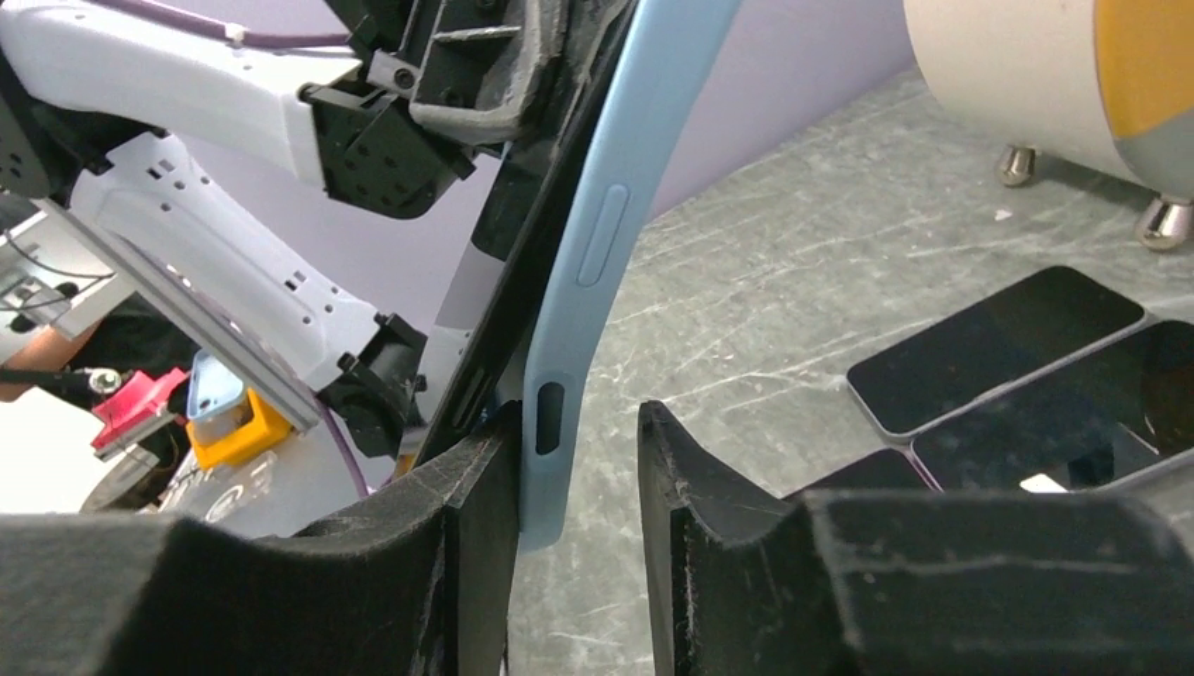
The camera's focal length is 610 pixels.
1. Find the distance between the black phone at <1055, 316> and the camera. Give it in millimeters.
343 mm
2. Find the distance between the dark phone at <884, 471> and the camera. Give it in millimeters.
325 mm
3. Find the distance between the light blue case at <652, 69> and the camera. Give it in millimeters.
88 mm
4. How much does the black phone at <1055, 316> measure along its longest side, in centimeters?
14.8 cm
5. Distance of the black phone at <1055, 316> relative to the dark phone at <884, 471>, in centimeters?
13.6 cm
